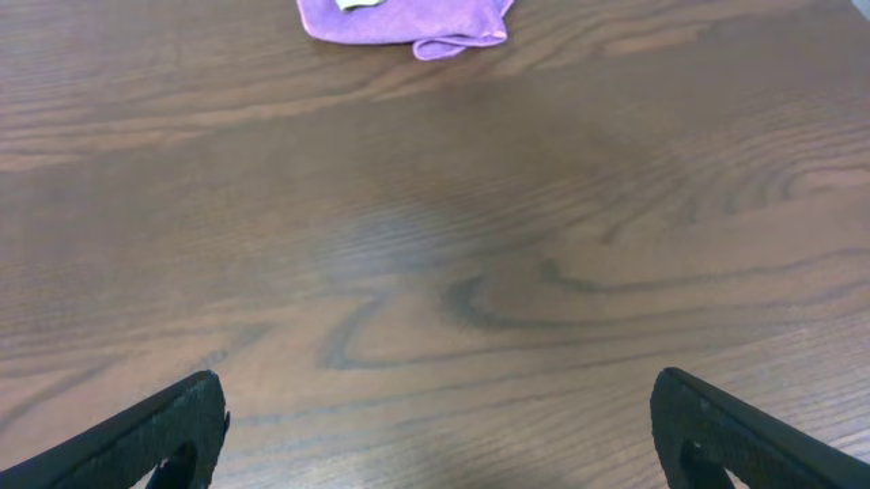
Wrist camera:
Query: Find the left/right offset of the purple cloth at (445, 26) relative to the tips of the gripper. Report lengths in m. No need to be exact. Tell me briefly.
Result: Close to 0.01 m right.
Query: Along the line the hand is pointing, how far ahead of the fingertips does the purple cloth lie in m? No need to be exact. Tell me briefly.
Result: About 0.35 m, forward only.
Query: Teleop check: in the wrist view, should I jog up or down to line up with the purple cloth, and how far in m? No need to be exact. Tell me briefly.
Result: Just 0.08 m up.
